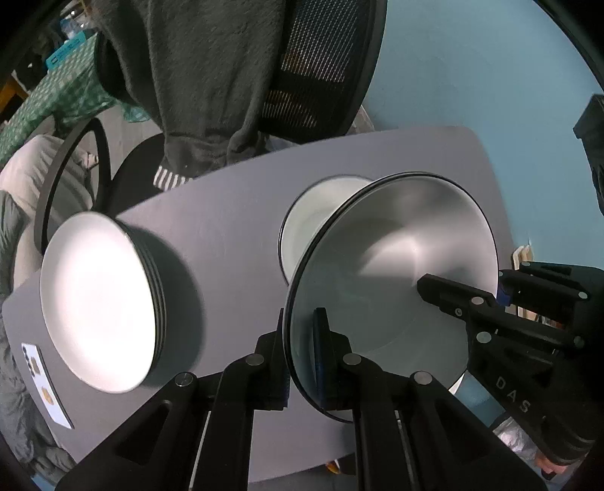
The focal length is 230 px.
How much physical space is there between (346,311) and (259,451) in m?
0.179

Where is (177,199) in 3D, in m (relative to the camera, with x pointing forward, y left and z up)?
(0.170, 0.102, 0.046)

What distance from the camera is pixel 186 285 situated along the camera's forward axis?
0.552ft

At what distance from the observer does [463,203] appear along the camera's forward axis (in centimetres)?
10.7

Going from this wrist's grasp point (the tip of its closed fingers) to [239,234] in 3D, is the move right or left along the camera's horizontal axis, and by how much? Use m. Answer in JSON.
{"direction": "left", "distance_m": 0.047}

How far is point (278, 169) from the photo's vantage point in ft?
0.600

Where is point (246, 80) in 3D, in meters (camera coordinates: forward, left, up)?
(0.233, 0.070, 0.226)

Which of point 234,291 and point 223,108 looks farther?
point 223,108

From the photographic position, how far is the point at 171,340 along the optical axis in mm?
164

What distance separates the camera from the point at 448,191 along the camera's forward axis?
105mm

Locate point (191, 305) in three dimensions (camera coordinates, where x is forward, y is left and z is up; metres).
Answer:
(0.168, 0.087, -0.041)

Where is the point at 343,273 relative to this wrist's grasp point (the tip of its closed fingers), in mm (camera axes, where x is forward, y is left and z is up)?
(11, -27, 23)

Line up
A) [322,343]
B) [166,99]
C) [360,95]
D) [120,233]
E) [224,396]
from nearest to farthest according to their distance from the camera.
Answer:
1. [224,396]
2. [322,343]
3. [120,233]
4. [360,95]
5. [166,99]

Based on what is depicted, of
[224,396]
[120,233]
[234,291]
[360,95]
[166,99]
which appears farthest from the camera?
[166,99]

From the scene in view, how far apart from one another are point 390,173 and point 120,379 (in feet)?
1.048

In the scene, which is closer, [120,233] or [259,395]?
[259,395]

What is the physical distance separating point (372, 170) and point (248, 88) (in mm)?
204

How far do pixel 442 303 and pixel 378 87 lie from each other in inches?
23.34

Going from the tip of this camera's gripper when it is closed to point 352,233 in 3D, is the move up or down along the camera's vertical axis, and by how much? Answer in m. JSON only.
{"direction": "up", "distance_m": 0.047}

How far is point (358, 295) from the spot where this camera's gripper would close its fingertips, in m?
0.042

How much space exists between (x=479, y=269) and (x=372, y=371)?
4.24 inches

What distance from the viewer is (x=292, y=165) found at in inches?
7.28

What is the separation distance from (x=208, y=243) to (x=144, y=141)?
0.394 meters

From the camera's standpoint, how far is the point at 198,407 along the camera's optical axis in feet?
0.208

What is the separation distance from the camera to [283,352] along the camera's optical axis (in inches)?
3.48

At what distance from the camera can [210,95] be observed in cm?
25.8

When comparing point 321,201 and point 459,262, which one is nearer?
point 459,262
